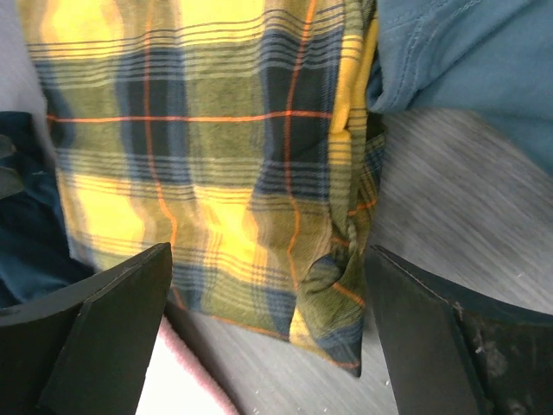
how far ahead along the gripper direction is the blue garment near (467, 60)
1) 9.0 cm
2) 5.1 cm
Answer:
2) 5.1 cm
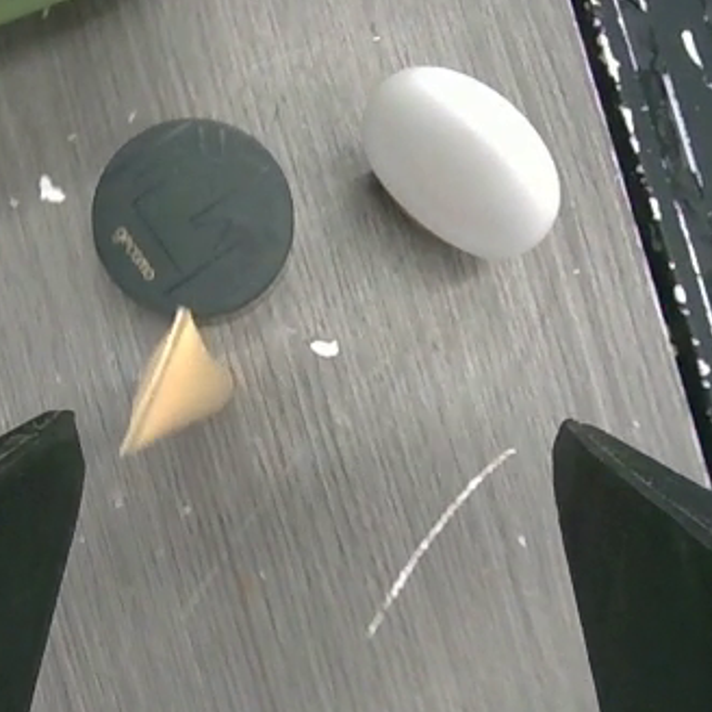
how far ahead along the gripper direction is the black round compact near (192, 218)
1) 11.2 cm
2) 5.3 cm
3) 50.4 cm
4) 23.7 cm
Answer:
1) 11.2 cm
